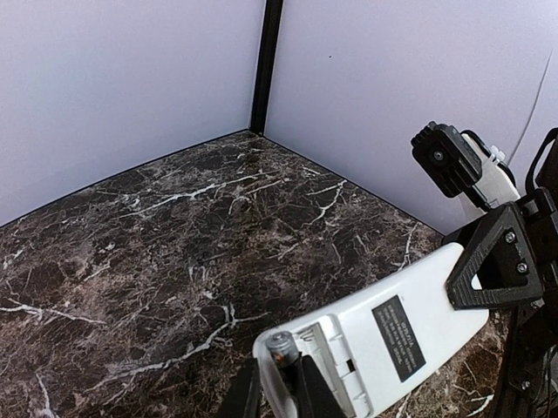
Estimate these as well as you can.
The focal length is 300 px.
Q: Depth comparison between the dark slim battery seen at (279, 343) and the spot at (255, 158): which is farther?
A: the spot at (255, 158)
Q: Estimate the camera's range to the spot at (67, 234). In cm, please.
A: 38.5cm
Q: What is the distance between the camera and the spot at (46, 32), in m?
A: 0.312m
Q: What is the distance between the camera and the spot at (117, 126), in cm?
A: 50.8cm
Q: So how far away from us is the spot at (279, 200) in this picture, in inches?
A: 20.7in
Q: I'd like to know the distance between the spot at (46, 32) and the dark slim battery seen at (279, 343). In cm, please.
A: 52.1cm
